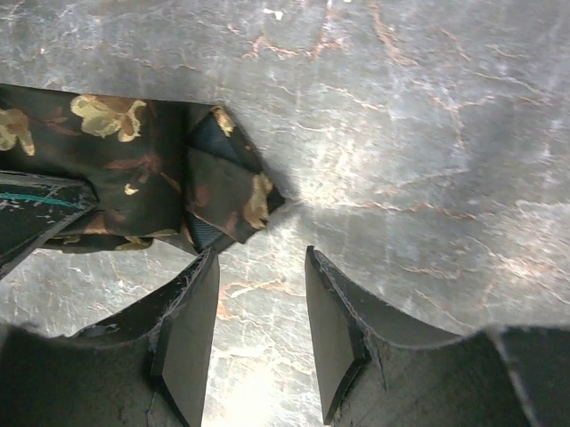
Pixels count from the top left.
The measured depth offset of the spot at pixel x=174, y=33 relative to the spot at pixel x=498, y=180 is 5.3 cm.
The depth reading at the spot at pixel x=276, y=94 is 17.9 cm.
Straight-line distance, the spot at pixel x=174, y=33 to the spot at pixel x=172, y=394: 18.5 cm.
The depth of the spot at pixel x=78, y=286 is 26.6 cm.
